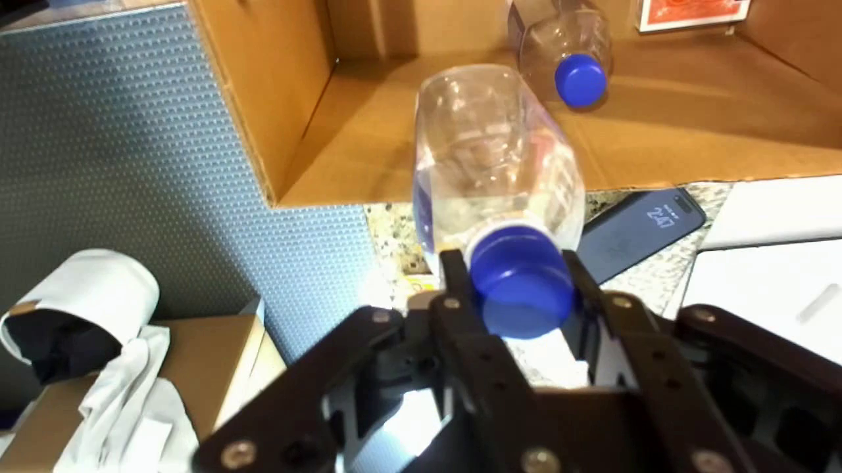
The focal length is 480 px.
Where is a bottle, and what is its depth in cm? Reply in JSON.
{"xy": [498, 188], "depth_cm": 18.1}
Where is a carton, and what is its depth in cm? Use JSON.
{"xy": [720, 110], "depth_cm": 33.4}
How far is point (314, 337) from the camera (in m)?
2.154
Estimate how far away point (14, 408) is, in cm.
228.7
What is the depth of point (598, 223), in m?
0.462
